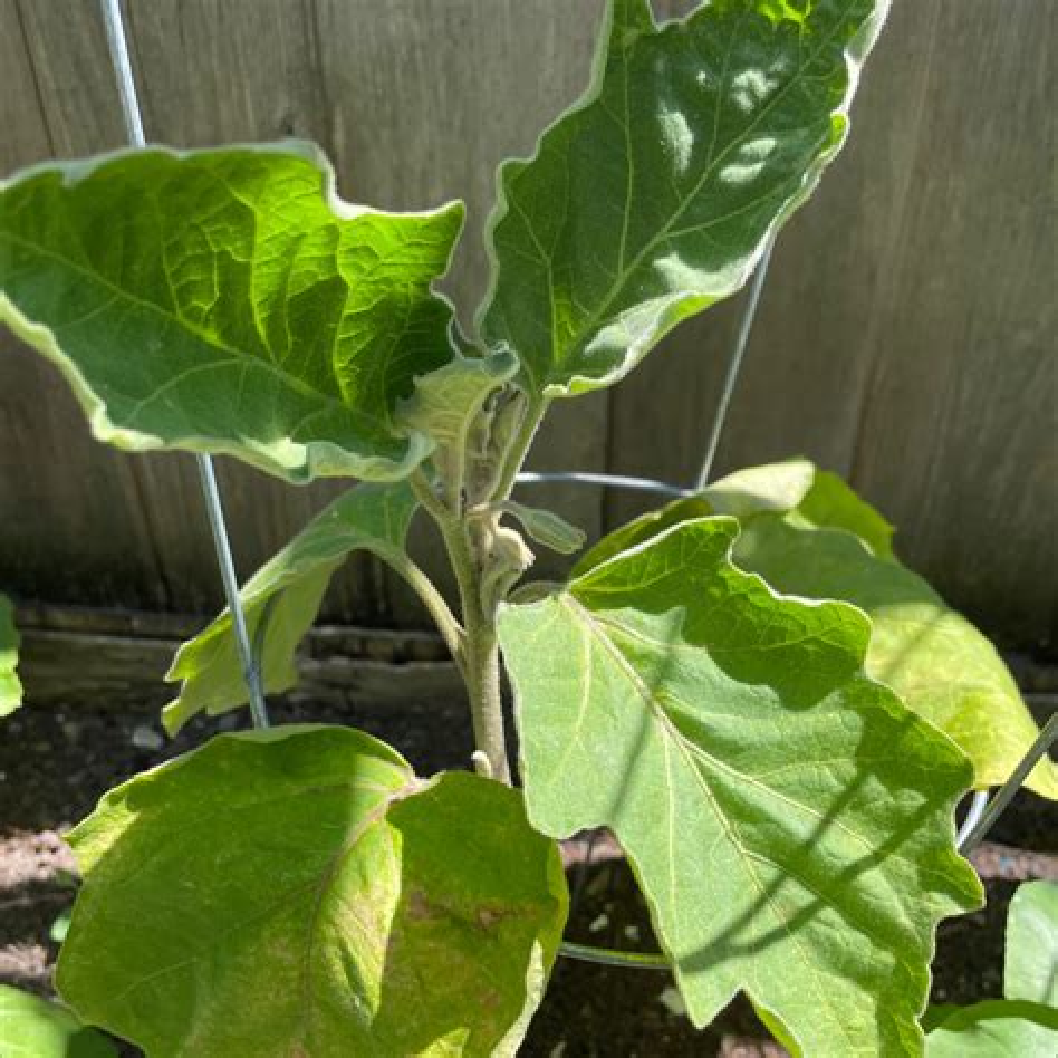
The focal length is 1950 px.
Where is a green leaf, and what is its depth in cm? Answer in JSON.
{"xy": [746, 786], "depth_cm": 59.9}
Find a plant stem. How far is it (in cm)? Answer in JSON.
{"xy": [474, 637], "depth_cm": 65.1}
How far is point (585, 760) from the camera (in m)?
0.58
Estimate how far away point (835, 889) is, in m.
0.59
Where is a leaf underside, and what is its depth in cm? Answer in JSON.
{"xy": [286, 601], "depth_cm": 73.7}
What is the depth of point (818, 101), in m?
0.60
